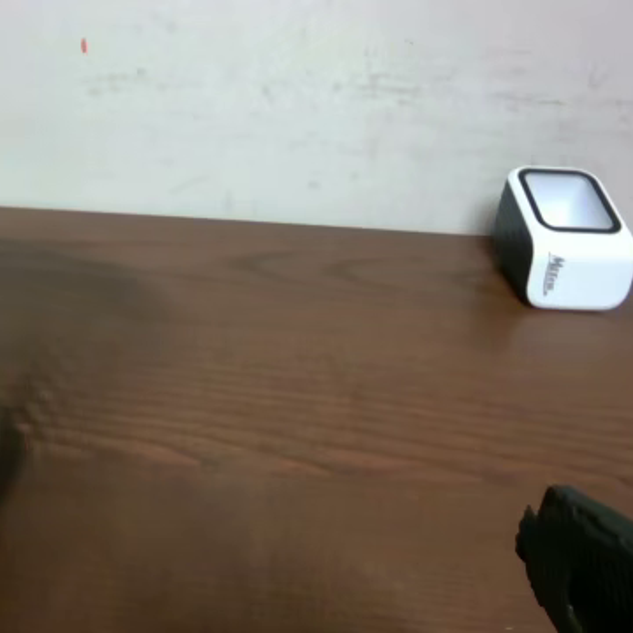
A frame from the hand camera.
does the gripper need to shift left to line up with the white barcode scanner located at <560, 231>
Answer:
Nope
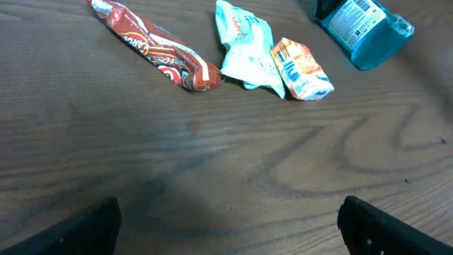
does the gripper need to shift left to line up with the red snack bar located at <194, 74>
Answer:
Yep
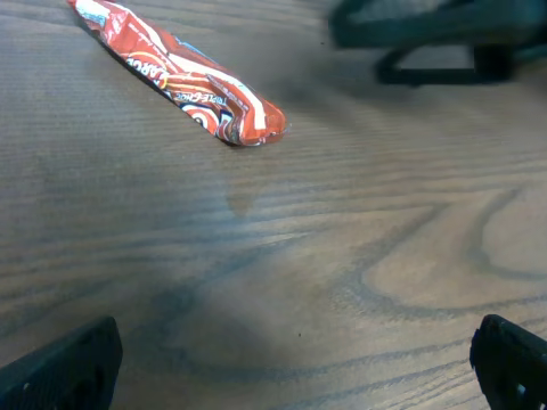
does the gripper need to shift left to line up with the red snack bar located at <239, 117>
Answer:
Yep
